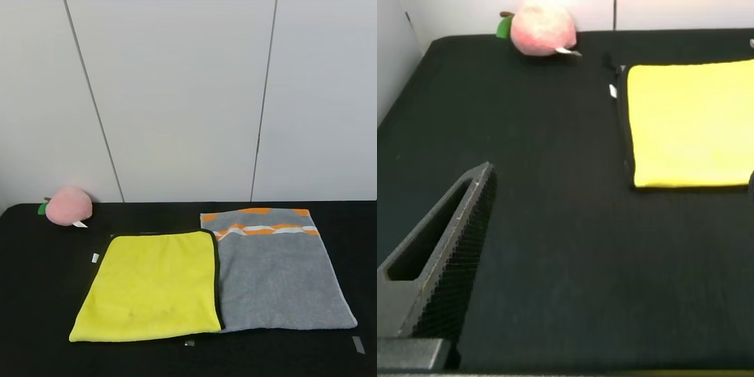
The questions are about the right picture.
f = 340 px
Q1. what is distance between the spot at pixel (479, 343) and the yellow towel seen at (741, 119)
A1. The distance is about 41.3 cm.

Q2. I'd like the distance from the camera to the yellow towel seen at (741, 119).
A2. 44.2 cm.

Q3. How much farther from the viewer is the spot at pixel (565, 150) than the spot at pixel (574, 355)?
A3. 16.3 cm behind.

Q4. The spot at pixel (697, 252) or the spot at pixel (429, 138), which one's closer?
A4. The spot at pixel (697, 252) is nearer.

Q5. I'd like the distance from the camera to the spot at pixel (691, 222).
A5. The depth is 35.4 cm.

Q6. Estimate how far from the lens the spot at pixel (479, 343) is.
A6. Roughly 29.4 cm from the viewpoint.

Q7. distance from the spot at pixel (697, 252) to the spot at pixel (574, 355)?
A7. ~15.4 cm

